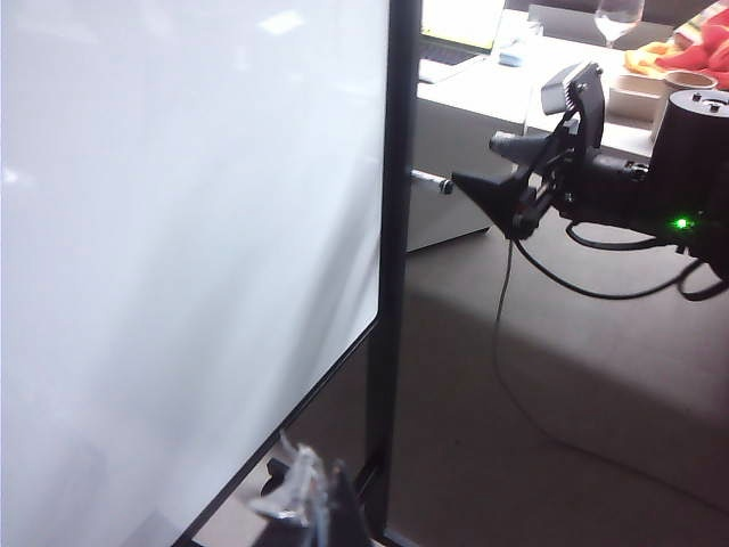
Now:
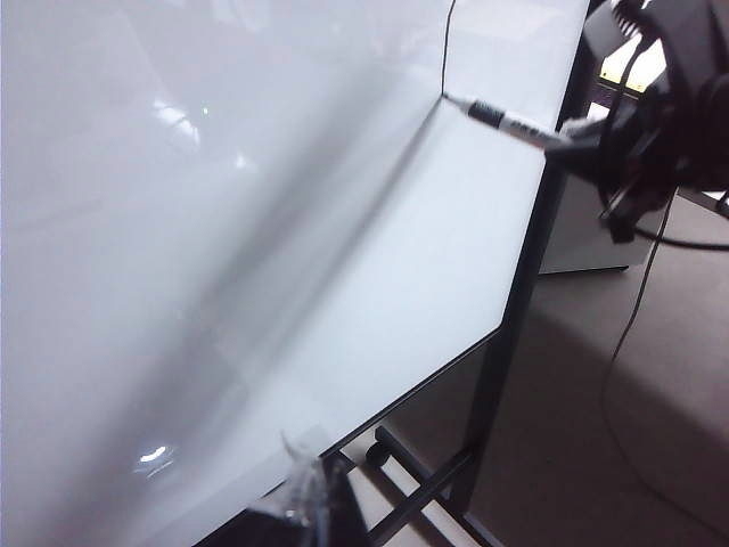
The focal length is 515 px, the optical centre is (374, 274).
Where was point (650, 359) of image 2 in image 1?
[528, 312]
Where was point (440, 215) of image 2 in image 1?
[256, 182]
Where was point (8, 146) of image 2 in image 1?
out of view
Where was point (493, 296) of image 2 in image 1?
[361, 282]
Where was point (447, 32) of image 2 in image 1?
out of view
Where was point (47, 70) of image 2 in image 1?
out of view
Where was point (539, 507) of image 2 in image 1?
[458, 495]
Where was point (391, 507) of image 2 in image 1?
out of view
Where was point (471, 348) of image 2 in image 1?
[347, 351]
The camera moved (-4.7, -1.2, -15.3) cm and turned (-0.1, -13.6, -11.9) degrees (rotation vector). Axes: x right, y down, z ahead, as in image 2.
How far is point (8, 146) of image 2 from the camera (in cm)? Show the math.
Match in image 1: out of view, so can't triangulate
Depth by eye ≈ 24.6 cm
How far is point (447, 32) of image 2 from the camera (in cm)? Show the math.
Match in image 1: out of view, so can't triangulate
Depth by eye ≈ 39.5 cm
